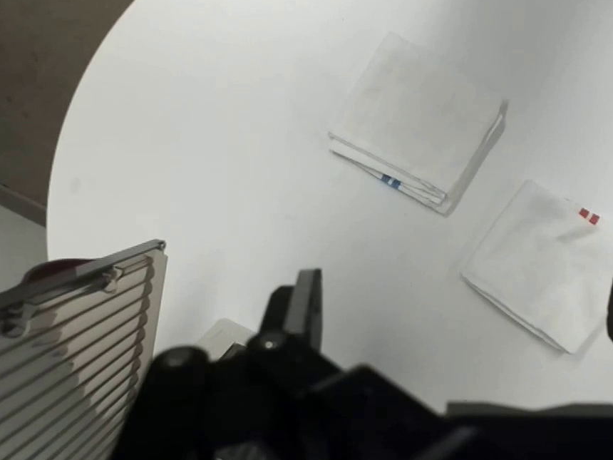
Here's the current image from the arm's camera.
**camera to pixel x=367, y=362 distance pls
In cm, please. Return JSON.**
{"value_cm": 70.6}

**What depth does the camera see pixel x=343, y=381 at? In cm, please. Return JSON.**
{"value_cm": 9.5}

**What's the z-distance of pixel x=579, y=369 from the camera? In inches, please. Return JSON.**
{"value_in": 25.3}

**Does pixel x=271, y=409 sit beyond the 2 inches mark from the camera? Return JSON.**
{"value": true}

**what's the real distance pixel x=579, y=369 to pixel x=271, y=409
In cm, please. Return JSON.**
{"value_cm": 65.4}

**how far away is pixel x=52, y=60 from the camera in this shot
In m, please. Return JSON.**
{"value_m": 1.605}

